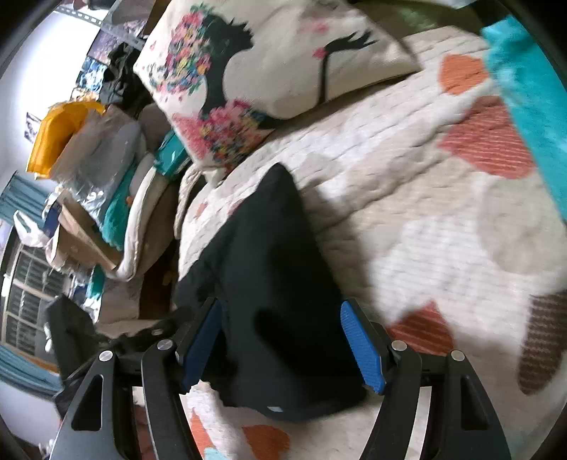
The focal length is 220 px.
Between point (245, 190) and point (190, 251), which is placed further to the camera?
point (190, 251)

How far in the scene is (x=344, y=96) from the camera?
222mm

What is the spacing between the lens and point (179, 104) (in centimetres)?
25.4

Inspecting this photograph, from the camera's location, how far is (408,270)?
0.140 meters

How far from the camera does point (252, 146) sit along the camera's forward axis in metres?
0.302

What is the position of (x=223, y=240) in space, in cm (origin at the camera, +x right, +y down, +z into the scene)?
(-5.1, -0.3, 18.9)

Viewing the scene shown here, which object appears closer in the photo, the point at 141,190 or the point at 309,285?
the point at 309,285

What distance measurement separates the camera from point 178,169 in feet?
1.408

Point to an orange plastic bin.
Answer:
(59, 136)

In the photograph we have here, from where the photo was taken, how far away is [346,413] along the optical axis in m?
0.128

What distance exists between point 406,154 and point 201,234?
317 millimetres

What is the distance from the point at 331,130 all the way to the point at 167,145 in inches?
16.73

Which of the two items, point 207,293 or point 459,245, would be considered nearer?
point 459,245

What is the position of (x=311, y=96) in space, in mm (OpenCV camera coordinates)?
(36, -173, 212)

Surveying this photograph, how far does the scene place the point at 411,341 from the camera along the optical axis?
4.80 inches

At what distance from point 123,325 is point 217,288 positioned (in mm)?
1127

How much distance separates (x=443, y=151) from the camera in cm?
12.9

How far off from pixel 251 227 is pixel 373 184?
10.6cm
